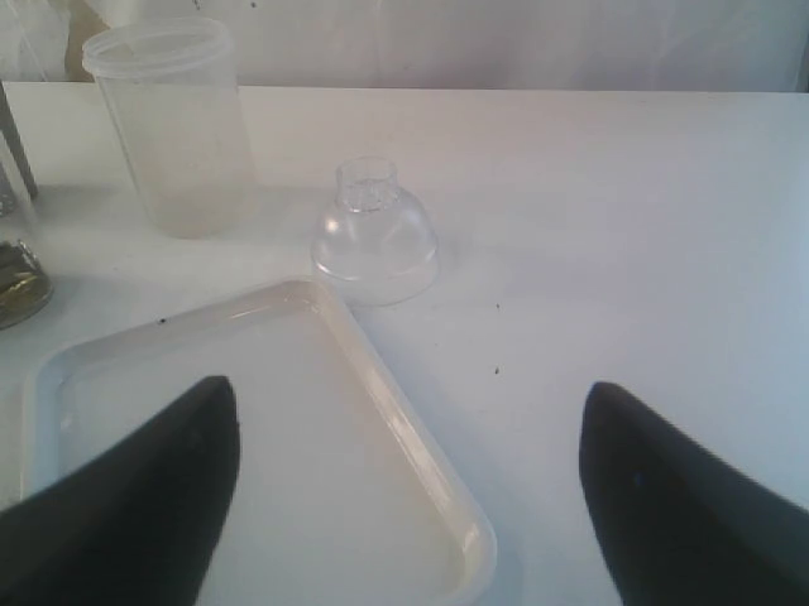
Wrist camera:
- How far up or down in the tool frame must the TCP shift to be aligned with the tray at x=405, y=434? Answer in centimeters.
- 10.7 centimeters down
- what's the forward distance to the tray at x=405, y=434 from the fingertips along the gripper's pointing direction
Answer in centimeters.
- around 16.1 centimeters
